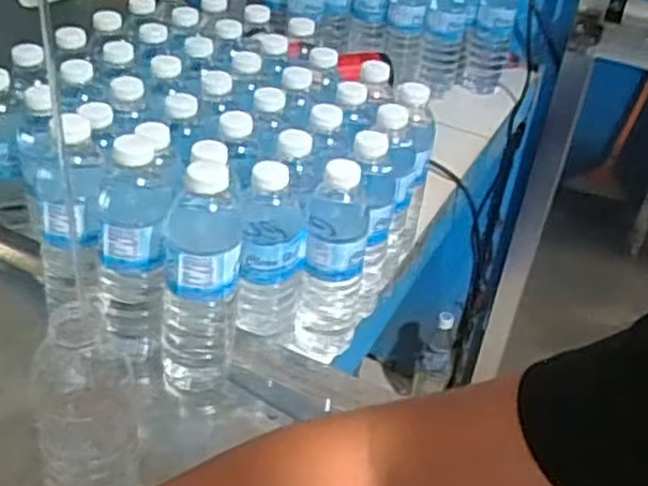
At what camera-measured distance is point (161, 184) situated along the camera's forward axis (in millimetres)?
649

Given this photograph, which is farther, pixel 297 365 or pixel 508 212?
pixel 508 212

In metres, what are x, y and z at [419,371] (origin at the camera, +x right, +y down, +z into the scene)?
(0.210, 0.284, 1.687)

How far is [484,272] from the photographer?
1.64 meters

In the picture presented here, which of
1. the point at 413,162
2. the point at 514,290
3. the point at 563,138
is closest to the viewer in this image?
the point at 413,162

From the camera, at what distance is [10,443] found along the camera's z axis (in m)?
0.65

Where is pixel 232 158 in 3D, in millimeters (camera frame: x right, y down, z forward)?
(-89, -83, 749)

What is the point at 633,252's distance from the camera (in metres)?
2.42

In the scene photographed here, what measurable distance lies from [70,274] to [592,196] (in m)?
2.16

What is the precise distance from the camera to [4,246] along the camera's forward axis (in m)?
0.79

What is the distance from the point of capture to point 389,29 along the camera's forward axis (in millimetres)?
1187

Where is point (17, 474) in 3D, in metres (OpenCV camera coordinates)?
(-0.256, 0.194, 0.637)

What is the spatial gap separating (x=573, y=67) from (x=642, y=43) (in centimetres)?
12.8

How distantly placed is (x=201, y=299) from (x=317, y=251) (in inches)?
5.05

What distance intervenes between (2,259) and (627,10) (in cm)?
94.8

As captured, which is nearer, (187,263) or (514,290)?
(187,263)

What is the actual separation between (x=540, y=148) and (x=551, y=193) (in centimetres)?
12.5

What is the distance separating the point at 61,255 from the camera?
2.108 feet

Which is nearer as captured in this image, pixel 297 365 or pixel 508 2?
pixel 297 365

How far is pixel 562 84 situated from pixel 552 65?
0.128 feet

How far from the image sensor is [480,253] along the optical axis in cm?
159.3

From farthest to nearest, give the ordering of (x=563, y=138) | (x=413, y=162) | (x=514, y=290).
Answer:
(x=514, y=290) > (x=563, y=138) > (x=413, y=162)

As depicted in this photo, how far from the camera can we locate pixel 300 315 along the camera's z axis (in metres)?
0.76
